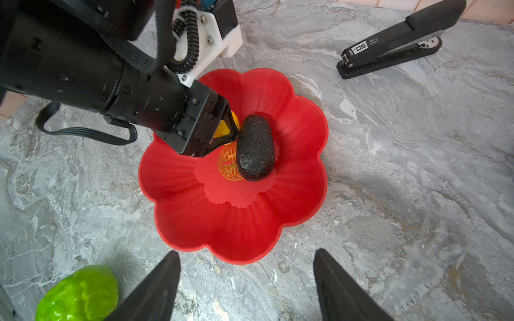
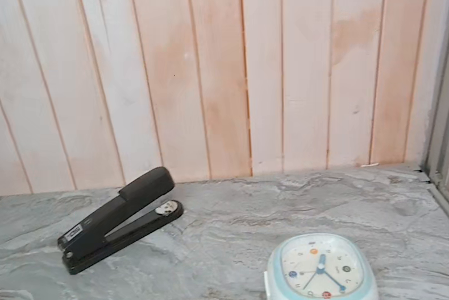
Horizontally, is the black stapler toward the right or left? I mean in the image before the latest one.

right

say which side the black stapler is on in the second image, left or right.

left

